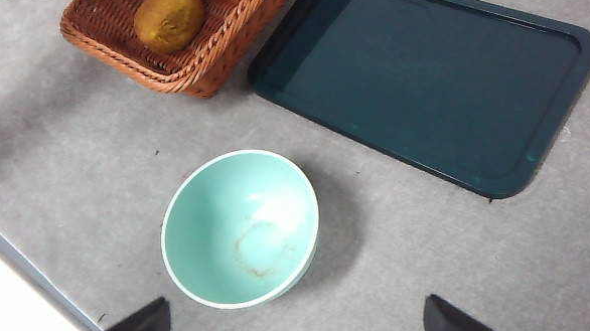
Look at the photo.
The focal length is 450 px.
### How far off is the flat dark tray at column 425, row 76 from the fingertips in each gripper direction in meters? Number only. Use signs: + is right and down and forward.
0.110, -0.031, 0.299

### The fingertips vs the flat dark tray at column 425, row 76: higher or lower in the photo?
lower

